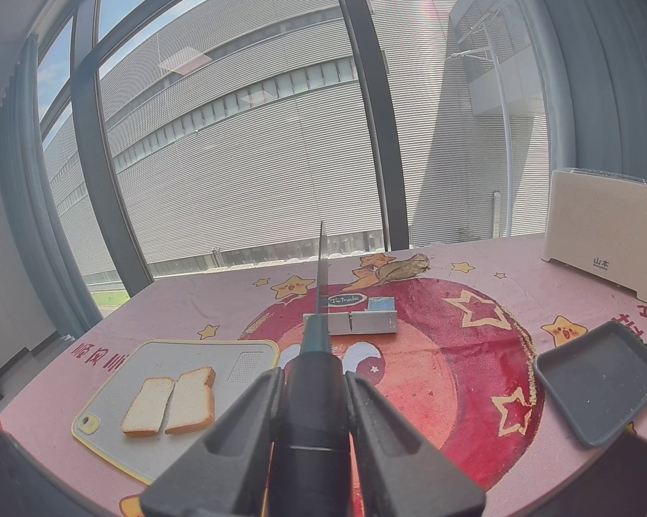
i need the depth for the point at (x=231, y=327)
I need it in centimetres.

about 32.2 centimetres

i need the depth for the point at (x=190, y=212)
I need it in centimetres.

about 96.1 centimetres

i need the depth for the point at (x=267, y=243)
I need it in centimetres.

about 96.9 centimetres

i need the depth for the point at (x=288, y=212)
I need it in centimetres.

about 89.2 centimetres

